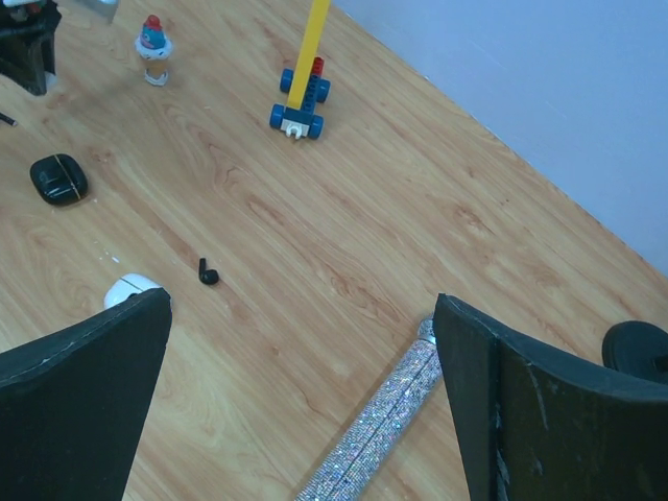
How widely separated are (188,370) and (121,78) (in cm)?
35.5

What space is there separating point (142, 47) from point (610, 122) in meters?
0.543

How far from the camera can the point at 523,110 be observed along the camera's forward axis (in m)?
0.591

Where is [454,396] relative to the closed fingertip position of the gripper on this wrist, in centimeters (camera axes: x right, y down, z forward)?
(4.5, 2.4, -2.2)

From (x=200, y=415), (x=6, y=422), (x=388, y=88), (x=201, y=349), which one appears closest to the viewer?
(x=6, y=422)

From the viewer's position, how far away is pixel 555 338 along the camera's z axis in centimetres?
51.3

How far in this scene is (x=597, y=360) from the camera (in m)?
0.515

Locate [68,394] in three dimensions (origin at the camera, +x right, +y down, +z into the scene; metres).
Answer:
(-0.052, 0.028, 0.086)

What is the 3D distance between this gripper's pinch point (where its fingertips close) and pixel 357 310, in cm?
32.1

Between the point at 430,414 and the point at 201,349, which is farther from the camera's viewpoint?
the point at 430,414

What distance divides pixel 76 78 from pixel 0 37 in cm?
18.1

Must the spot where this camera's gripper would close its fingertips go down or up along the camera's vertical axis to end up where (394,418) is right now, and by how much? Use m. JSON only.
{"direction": "down", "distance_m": 0.127}

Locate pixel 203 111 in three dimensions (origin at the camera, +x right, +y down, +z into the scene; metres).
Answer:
(-0.157, -0.167, 0.528)

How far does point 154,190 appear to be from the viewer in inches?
18.30

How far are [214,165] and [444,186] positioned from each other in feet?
0.932

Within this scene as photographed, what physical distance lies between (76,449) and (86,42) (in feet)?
1.915

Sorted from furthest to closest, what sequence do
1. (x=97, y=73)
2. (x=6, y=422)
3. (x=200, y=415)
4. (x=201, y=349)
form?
1. (x=97, y=73)
2. (x=201, y=349)
3. (x=200, y=415)
4. (x=6, y=422)

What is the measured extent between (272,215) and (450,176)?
9.57 inches

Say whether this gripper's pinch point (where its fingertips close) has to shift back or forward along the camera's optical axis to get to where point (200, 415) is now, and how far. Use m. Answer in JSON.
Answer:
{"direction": "forward", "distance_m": 0.233}

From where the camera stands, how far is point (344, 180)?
53.7 cm

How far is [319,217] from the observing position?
19.82 inches

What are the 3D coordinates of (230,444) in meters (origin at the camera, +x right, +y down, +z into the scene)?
(-0.089, 0.165, 0.378)

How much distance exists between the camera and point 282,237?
0.480 meters

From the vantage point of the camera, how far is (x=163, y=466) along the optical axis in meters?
0.358

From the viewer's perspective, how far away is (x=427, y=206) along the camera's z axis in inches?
21.67

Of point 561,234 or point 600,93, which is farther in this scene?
point 561,234

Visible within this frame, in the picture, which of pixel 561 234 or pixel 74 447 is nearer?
pixel 74 447
